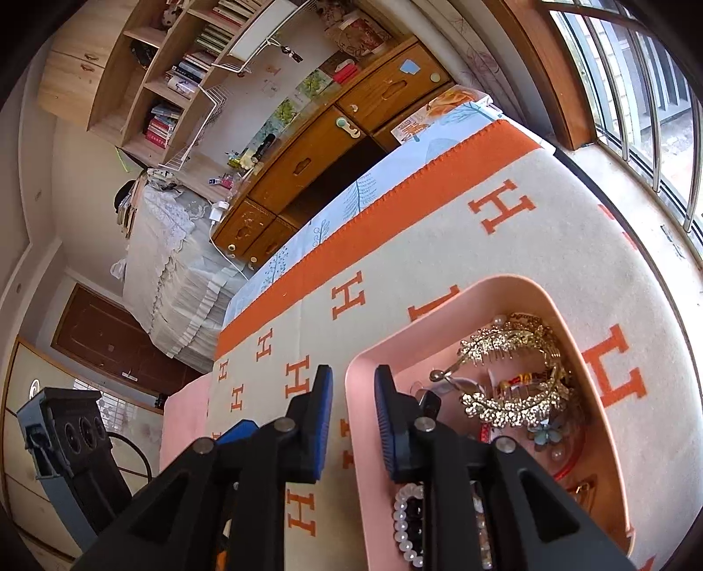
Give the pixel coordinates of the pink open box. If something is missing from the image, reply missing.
502,301
